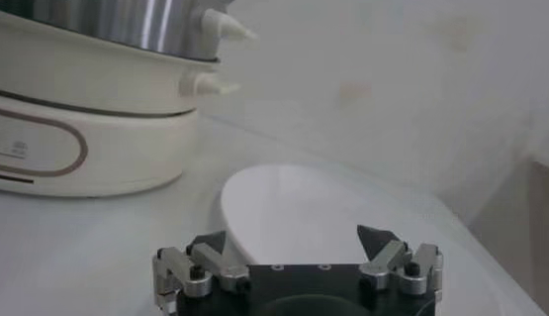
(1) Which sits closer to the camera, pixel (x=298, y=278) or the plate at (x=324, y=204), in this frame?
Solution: pixel (x=298, y=278)
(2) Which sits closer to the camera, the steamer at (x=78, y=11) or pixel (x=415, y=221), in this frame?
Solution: the steamer at (x=78, y=11)
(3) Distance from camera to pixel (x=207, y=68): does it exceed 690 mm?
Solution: no
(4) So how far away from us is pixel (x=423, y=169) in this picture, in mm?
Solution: 696 mm
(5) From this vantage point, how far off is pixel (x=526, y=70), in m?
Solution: 0.62 m
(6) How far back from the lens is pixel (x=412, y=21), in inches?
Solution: 24 in
